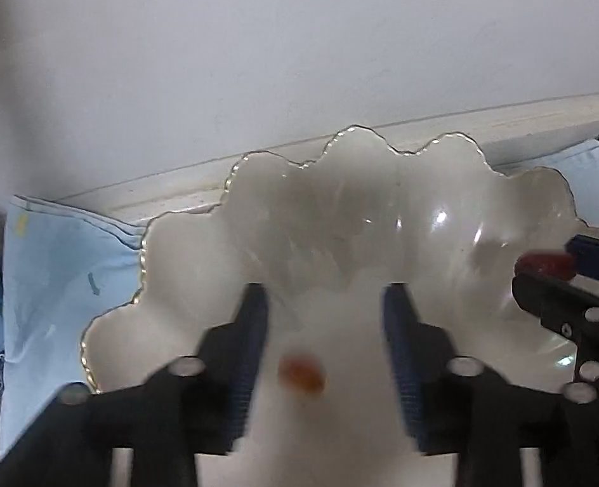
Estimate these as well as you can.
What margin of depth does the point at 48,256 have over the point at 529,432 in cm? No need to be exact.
14 cm.
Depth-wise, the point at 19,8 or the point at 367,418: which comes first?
Closer: the point at 19,8
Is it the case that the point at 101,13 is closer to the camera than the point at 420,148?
yes
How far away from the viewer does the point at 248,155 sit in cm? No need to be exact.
Looks like 20 cm.
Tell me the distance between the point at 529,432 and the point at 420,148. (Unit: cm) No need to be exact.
They're about 19 cm apart.
